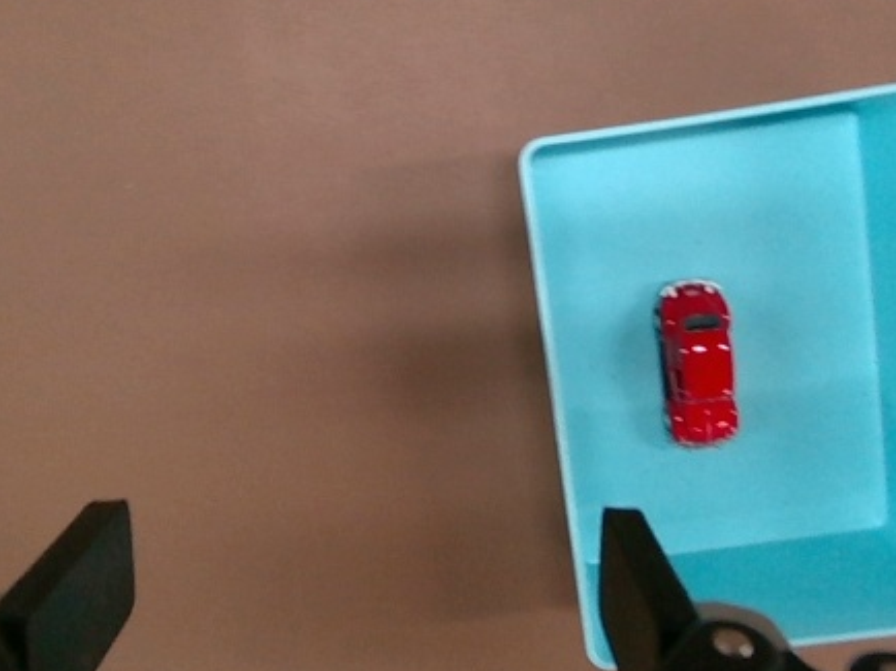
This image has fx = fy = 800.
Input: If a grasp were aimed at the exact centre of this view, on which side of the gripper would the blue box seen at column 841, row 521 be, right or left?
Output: right
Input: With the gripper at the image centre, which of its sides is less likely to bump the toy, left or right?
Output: left
